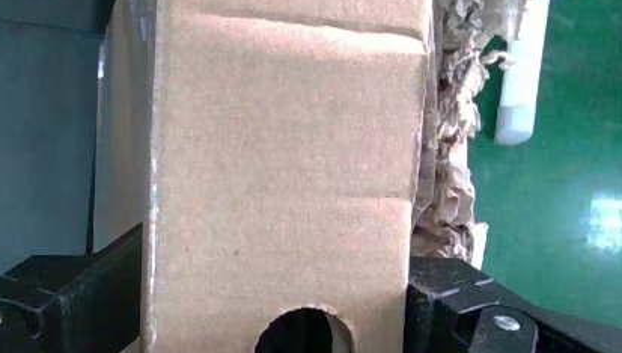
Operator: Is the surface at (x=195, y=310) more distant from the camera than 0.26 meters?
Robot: no
